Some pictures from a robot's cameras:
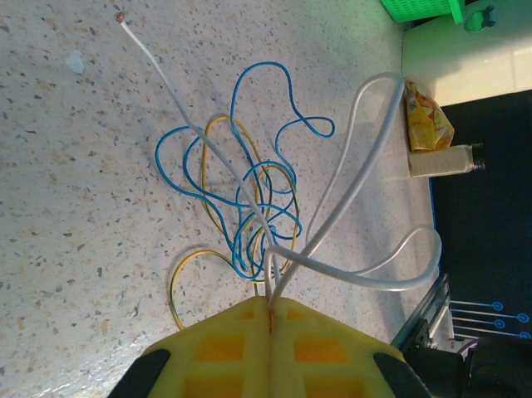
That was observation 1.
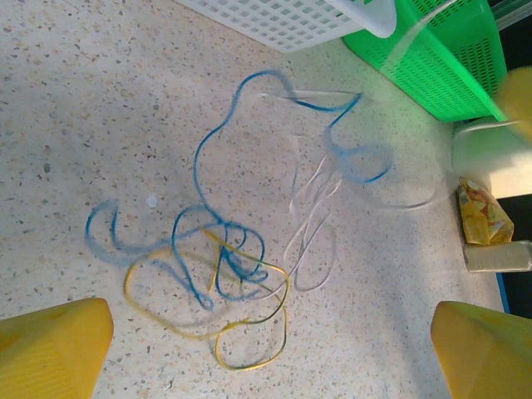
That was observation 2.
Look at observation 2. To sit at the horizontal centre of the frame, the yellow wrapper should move left.
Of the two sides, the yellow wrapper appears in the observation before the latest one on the right.
